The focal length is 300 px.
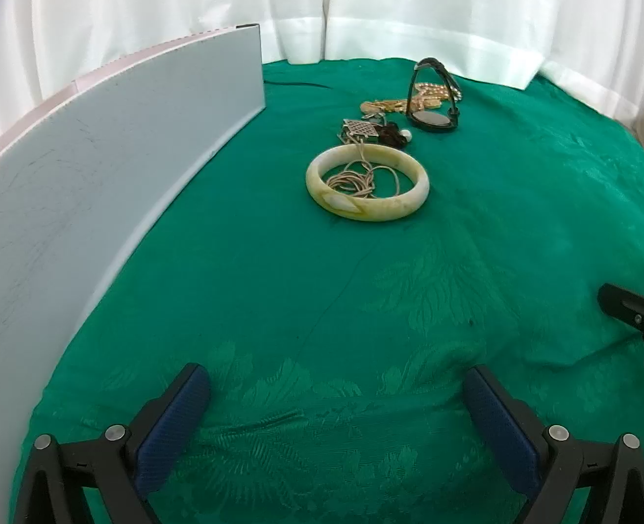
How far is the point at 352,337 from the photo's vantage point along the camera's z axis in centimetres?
11.7

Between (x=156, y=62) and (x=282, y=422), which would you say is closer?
(x=282, y=422)

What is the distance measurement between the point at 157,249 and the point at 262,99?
21.4 centimetres

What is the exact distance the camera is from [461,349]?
11.0 cm

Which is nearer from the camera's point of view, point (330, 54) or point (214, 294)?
point (214, 294)

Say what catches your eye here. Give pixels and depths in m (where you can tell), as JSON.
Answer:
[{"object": "black wristwatch", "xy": [433, 100], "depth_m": 0.299}, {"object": "pale jade bangle", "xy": [367, 188]}, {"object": "green patterned cloth", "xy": [289, 301], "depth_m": 0.130}, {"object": "pale grey panel", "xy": [93, 164], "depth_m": 0.112}, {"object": "square lattice pendant", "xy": [360, 129], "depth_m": 0.222}]

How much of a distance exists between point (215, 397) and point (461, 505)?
0.320 feet

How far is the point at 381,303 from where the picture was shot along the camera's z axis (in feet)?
0.418

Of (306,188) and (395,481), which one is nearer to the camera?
(395,481)

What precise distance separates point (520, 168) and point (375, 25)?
1.332ft

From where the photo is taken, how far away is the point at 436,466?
8.0 cm

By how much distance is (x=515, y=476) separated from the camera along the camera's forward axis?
5.3 centimetres

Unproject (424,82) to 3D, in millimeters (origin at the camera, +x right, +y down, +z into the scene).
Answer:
(141, -257, 357)

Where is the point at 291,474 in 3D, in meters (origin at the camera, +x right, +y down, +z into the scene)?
(-0.011, 0.070, 0.082)

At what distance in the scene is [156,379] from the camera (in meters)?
0.104

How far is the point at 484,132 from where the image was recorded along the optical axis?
25.1 centimetres

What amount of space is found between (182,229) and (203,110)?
10.0 centimetres

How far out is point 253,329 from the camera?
0.121 metres
